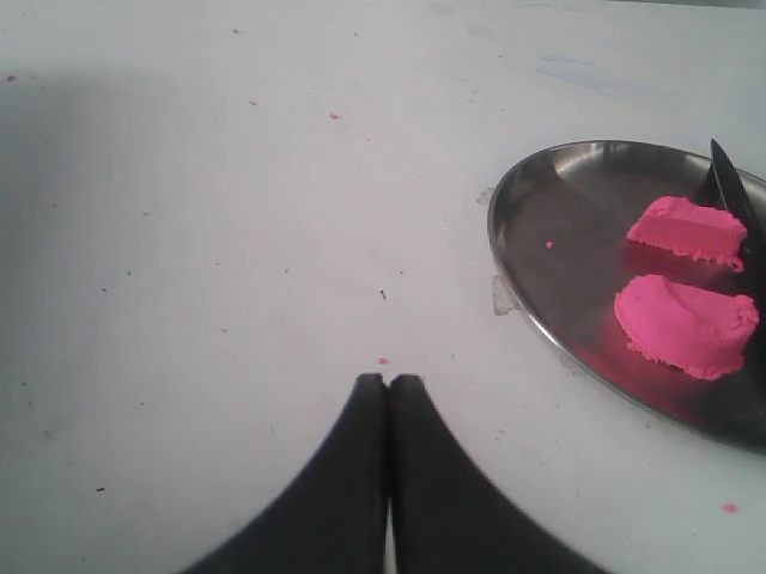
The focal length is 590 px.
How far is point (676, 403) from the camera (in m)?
0.286
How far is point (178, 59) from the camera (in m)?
0.482
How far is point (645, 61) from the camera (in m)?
0.624
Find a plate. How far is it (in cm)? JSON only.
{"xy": [565, 208], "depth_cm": 39.7}
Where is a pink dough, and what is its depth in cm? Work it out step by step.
Pixel: (695, 329)
Opposite edges: (673, 365), (692, 287)
Apparent span = √((692 - 673)² + (365 - 287)²) = 80 px
Physical span ≈ 4.4 cm
Depth = focal length · physical span / apparent span = 590 · 4.4 / 80 = 32.5 cm
